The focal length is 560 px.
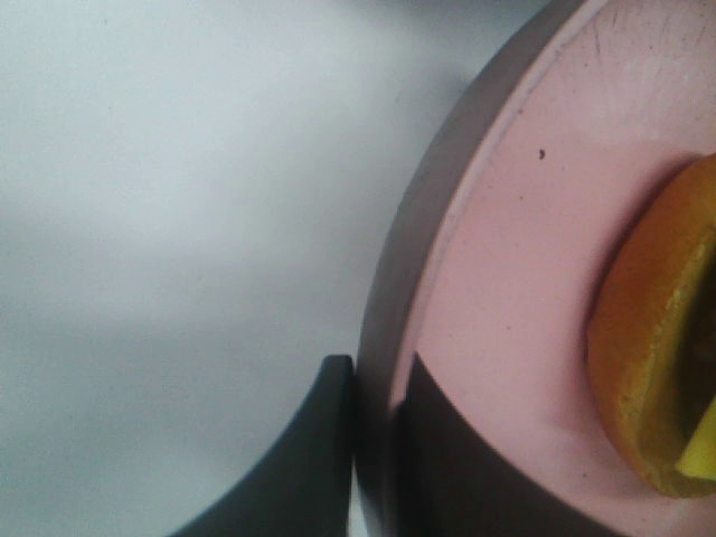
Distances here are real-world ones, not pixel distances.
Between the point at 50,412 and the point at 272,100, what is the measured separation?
0.136m

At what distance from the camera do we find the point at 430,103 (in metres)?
0.254

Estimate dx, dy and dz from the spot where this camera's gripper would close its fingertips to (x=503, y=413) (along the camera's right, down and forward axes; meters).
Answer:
(0.036, 0.010, 0.018)

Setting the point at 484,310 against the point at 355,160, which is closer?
the point at 484,310

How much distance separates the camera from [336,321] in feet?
0.832

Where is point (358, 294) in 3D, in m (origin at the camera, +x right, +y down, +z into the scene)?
(0.000, 0.022, 0.258)

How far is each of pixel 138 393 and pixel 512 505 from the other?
17.8cm

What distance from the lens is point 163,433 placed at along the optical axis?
0.730 feet

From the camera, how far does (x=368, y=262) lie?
0.843ft

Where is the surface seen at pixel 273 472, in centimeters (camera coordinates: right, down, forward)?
(-1.1, 3.0, 7.4)

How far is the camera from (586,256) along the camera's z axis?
14.5 cm

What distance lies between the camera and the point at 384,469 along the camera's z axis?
0.081 metres

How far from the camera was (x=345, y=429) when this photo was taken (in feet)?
0.293

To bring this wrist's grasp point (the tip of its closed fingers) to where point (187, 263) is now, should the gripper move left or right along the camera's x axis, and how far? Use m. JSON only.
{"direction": "left", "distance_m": 0.064}

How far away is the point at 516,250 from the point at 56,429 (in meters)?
0.171

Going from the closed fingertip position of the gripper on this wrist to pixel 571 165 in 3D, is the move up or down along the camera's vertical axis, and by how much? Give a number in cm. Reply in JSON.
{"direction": "up", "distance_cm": 5.0}

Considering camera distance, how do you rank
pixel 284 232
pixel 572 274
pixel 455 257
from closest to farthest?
pixel 455 257 < pixel 572 274 < pixel 284 232

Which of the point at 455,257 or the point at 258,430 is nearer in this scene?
the point at 455,257

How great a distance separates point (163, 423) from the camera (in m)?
0.221

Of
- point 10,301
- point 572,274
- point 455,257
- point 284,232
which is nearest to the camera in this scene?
point 455,257

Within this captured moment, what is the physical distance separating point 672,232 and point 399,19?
5.75 inches

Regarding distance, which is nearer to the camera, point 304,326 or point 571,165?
point 571,165

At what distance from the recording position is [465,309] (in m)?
0.127

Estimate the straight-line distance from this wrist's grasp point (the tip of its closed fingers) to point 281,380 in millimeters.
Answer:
130

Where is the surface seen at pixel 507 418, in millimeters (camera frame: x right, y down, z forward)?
(37, 43, 139)

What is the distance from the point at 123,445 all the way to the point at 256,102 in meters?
0.140

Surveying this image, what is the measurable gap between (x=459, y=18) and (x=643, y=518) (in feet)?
0.671
